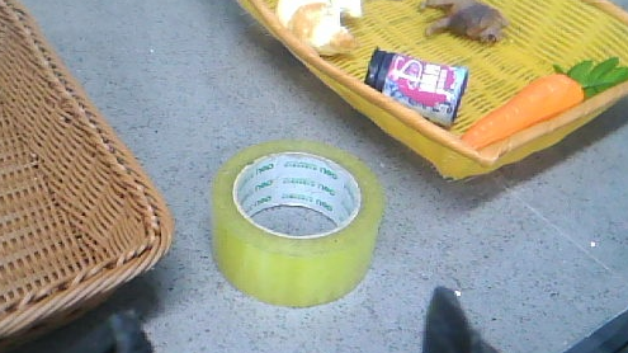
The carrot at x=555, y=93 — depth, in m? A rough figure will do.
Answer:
Looks like 0.50m.
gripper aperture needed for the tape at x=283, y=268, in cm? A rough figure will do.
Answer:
The tape at x=283, y=268: about 10cm.
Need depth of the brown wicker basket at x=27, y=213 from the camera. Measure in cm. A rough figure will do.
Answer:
It's about 41cm away.
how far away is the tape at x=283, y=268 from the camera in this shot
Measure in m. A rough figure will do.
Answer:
It's roughly 0.37m from the lens.
